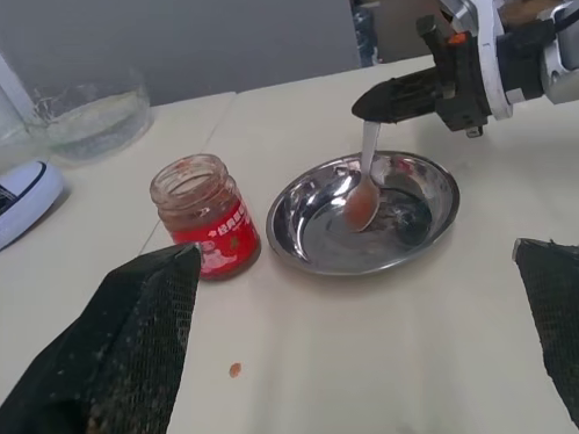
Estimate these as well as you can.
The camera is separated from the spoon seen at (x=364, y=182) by 361 mm.
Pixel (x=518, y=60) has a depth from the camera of 277 mm.
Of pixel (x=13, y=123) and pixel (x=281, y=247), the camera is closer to pixel (x=281, y=247).
